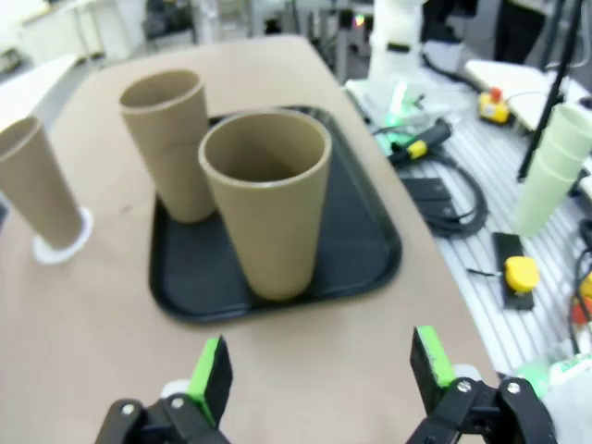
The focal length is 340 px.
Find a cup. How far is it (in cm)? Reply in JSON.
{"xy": [264, 161], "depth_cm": 27.0}
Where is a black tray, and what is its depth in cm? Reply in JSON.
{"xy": [198, 284], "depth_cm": 32.4}
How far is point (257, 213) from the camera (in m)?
0.202
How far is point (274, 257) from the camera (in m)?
0.246
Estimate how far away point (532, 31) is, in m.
1.425
